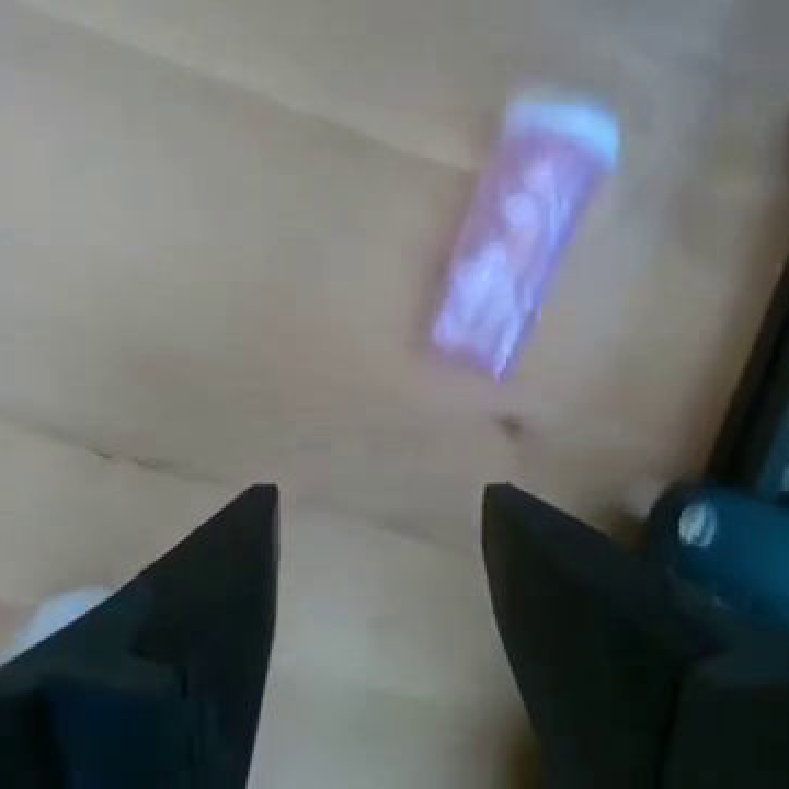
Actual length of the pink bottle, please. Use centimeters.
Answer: about 7.0 cm
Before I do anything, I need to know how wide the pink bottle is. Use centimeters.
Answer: about 2.6 cm
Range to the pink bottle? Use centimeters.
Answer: about 17.3 cm
